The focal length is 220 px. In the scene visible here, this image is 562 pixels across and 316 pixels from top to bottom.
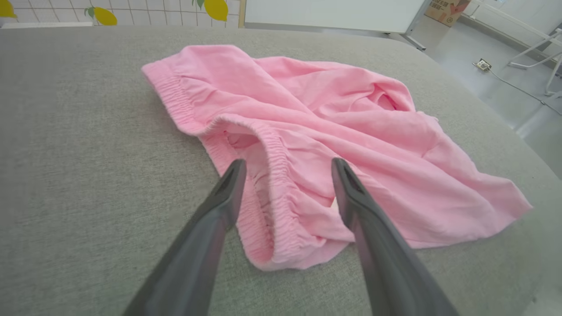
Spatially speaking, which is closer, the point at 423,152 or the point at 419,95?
the point at 423,152

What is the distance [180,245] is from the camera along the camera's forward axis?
0.062m

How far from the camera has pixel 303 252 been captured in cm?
12.9

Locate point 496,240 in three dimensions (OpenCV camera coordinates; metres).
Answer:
(0.218, 0.092, 0.202)

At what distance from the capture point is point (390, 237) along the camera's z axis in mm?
65

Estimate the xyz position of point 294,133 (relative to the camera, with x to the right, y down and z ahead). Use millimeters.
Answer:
(10, -12, 153)

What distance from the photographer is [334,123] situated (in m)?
0.200

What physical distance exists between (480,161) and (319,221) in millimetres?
265

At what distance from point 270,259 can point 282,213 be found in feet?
0.096

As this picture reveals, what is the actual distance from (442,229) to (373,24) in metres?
1.374

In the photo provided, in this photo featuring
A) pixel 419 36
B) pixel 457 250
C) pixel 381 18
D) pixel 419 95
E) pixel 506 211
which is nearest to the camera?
pixel 457 250

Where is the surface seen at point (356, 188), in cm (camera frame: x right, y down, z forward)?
(3.1, 1.6, 8.6)

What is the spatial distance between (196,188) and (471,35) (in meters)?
3.246

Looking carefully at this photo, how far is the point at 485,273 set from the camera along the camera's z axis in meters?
0.178

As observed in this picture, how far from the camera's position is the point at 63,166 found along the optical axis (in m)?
0.139

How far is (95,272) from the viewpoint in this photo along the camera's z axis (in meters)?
0.113

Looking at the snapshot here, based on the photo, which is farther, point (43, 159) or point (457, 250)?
point (457, 250)

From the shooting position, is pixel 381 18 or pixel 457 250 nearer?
pixel 457 250

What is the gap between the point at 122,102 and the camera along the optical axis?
18.2cm

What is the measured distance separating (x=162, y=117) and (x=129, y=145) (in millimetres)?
35

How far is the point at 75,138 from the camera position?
153 millimetres

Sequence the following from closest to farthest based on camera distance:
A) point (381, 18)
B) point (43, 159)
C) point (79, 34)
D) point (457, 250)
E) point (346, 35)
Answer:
point (43, 159), point (457, 250), point (79, 34), point (346, 35), point (381, 18)

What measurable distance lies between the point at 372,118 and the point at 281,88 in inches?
3.53
